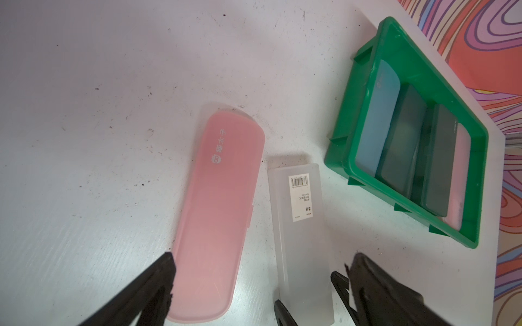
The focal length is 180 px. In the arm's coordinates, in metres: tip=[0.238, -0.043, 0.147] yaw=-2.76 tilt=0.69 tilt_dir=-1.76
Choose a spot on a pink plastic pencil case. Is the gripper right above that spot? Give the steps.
Pink plastic pencil case: at (214, 222)
Where the gripper would land: (218, 219)
Gap right in the picture ≈ -0.003 m
Gap up in the picture ≈ -0.003 m
Picture right, in the arm's axes = (cos(yaw), sin(yaw)) = (cos(-2.76), sin(-2.76)) = (-0.928, -0.372)
Picture up, in the arm's axes = (-sin(yaw), cos(yaw)) = (0.372, -0.928)
Move = gap right × picture right + gap up × picture up = -0.003 × (-0.928, -0.372) + (-0.003) × (0.372, -0.928) = (0.002, 0.004) m
New position = tip + move = (0.238, -0.043) + (0.002, 0.004) = (0.240, -0.039) m
Distance to move = √(0.002² + 0.004²) = 0.004 m
Lined up (within 0.02 m)? 0.004 < 0.02, so yes
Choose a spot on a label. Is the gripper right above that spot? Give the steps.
Label: at (300, 181)
Where the gripper would land: (218, 219)
Gap right in the picture ≈ 0.119 m
Gap up in the picture ≈ 0.038 m
Picture right, in the arm's axes = (cos(yaw), sin(yaw)) = (cos(-2.76), sin(-2.76)) = (-0.928, -0.372)
Picture up, in the arm's axes = (-sin(yaw), cos(yaw)) = (0.372, -0.928)
Move = gap right × picture right + gap up × picture up = 0.119 × (-0.928, -0.372) + 0.038 × (0.372, -0.928) = (-0.096, -0.080) m
New position = tip + move = (0.238, -0.043) + (-0.096, -0.080) = (0.142, -0.123) m
Distance to move = √((-0.096)² + (-0.080)²) = 0.125 m
Lined up (within 0.02 m)? 0.125 ≥ 0.02, so no
